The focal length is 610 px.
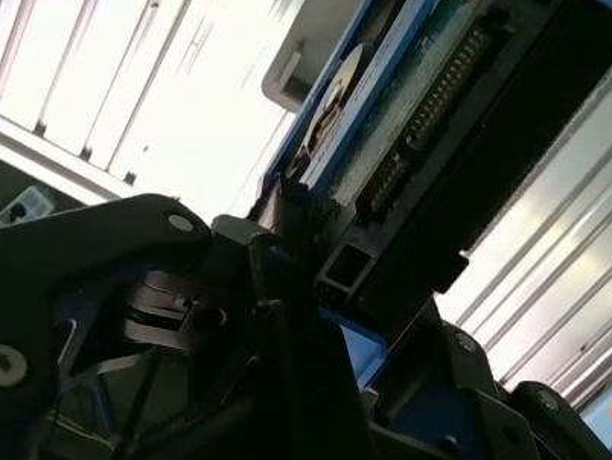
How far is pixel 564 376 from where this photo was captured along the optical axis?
58.2 cm

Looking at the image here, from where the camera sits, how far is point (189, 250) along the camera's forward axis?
0.361ft

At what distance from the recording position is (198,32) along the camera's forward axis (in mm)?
458

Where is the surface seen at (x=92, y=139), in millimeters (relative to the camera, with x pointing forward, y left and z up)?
(497, 174, 73)

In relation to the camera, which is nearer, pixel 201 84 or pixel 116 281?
pixel 116 281

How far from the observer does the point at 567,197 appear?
503mm

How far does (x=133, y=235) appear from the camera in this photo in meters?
0.104

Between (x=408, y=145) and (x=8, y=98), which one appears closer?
(x=408, y=145)

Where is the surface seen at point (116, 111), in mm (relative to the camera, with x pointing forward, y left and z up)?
(486, 150, 93)

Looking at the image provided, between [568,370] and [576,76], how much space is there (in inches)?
21.61

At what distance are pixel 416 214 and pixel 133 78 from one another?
1.345ft

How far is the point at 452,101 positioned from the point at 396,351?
0.057 m

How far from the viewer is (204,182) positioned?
50.8 cm

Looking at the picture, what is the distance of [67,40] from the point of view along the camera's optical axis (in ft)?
1.519

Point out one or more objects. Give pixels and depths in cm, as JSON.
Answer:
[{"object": "disk", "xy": [427, 87], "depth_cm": 10.9}]

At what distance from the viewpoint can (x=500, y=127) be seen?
0.341ft

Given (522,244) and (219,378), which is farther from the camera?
(522,244)

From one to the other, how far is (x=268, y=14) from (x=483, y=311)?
0.317 m
